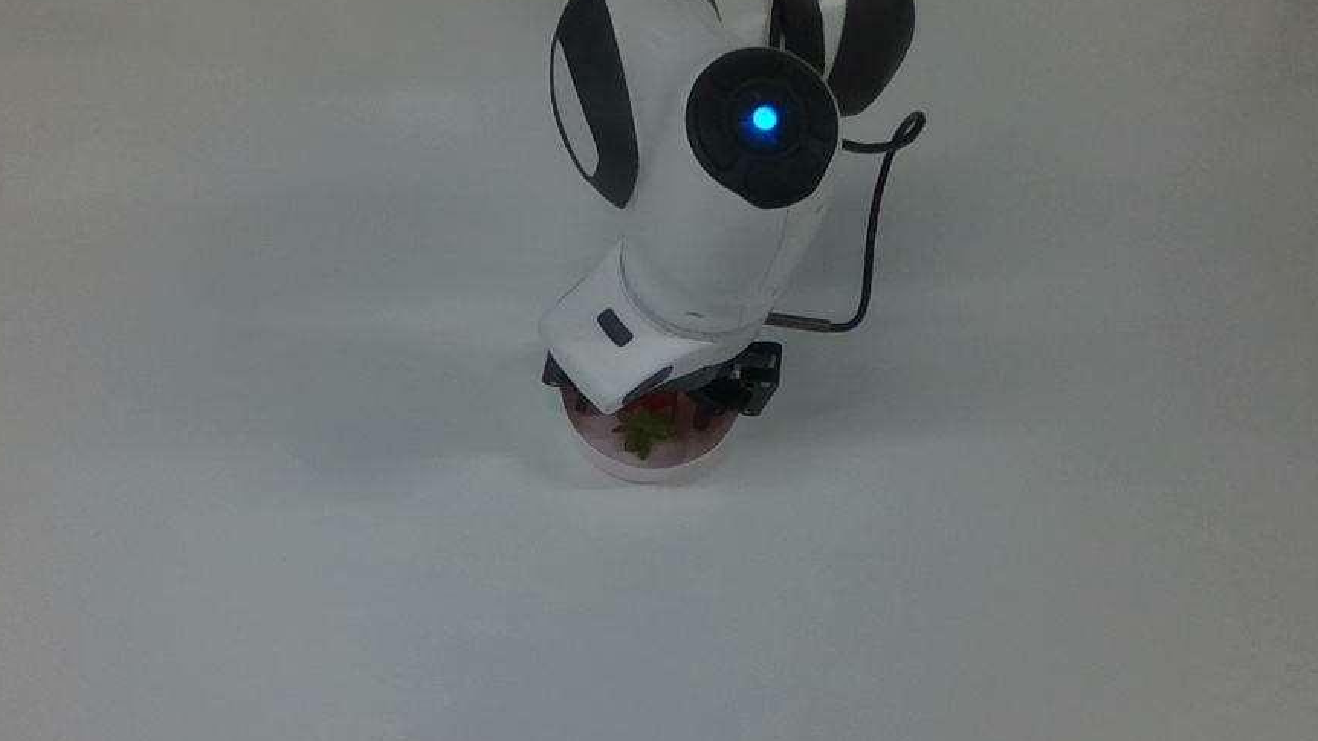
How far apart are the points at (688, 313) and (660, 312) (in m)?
0.02
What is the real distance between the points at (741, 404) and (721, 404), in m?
0.01
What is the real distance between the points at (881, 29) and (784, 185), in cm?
13.0
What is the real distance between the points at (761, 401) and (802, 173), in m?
0.28
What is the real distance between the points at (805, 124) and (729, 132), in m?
0.04
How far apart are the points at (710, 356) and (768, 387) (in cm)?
12.4
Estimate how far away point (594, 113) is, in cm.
64.8
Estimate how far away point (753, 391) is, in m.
0.84
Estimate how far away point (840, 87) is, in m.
0.68
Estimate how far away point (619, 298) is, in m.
0.71
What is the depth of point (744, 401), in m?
0.86
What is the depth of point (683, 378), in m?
0.78
